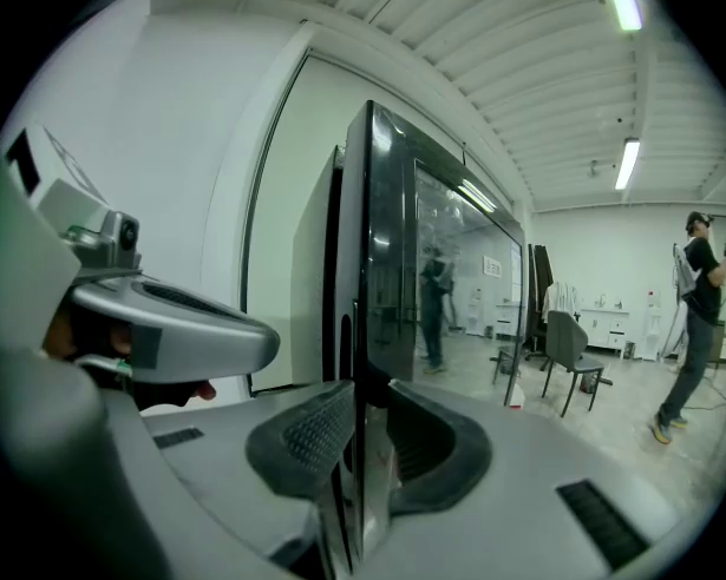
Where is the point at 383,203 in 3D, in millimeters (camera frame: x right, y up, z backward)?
(13, 56, -108)

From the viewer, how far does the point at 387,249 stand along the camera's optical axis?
0.356 feet

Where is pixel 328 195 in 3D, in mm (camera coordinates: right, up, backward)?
(-30, 82, -143)

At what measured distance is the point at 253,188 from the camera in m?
0.636

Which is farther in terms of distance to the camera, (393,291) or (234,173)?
(234,173)

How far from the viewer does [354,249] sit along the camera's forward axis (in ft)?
0.354

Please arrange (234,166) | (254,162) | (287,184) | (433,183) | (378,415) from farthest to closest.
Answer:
(287,184)
(254,162)
(234,166)
(433,183)
(378,415)

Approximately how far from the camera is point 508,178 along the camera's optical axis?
1978 millimetres

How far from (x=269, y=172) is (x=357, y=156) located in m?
0.840

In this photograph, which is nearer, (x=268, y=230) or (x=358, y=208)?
(x=358, y=208)

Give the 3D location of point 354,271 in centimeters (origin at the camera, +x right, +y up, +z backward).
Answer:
(-0.5, 1.1, -10.7)

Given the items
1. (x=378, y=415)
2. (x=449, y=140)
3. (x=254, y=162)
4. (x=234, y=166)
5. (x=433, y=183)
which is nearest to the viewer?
(x=378, y=415)

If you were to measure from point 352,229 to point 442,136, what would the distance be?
215.5cm

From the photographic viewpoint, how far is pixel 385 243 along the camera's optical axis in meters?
0.108

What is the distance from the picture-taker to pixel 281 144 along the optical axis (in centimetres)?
69.6

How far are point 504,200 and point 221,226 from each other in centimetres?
361.9

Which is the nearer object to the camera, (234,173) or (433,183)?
(433,183)

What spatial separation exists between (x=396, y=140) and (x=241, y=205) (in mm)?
617

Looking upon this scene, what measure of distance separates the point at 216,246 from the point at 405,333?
2.022ft

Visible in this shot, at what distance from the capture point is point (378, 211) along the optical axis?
4.20 inches

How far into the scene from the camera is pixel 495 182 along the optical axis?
211.2 cm

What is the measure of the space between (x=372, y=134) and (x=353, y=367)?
0.523 ft

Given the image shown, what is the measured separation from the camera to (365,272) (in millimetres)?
103
